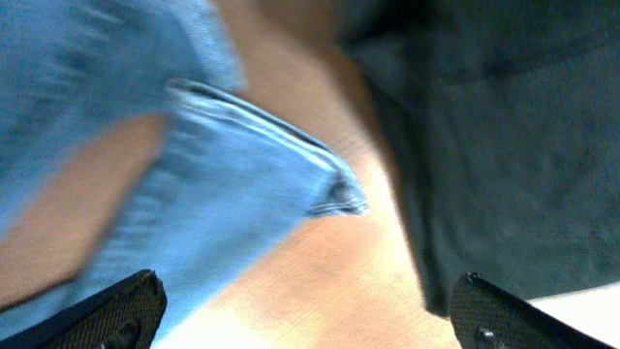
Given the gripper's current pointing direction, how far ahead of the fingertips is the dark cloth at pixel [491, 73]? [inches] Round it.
3 inches
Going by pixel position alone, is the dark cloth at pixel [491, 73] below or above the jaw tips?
above
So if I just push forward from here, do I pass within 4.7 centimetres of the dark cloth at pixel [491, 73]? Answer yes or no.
no
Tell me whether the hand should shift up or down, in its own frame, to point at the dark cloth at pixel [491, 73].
up
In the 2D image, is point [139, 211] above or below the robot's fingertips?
above
